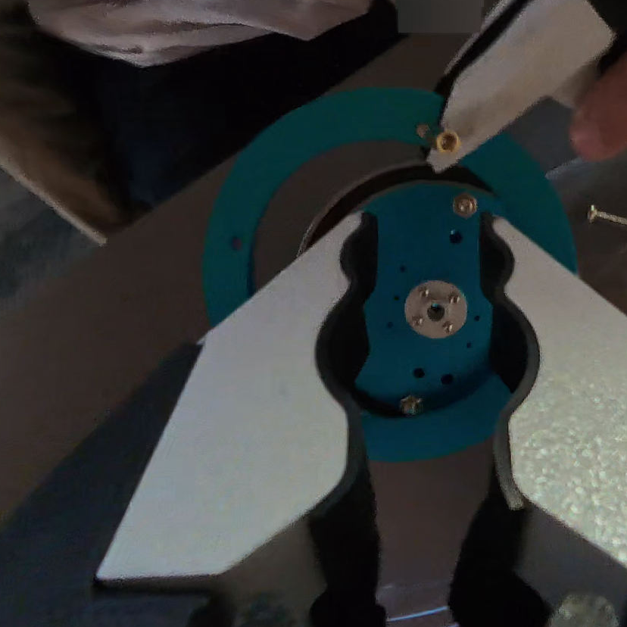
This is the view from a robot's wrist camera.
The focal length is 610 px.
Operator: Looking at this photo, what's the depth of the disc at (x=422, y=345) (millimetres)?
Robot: Looks like 191 mm.
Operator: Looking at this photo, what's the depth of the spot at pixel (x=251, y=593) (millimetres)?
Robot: Looks like 68 mm.
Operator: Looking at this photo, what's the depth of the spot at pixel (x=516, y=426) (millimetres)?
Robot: Looks like 77 mm.
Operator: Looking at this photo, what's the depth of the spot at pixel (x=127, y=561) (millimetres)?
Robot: Looks like 71 mm.
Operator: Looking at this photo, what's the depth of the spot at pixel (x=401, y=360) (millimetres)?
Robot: Looks like 193 mm.
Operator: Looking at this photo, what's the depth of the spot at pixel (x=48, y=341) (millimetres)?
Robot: Looks like 293 mm.
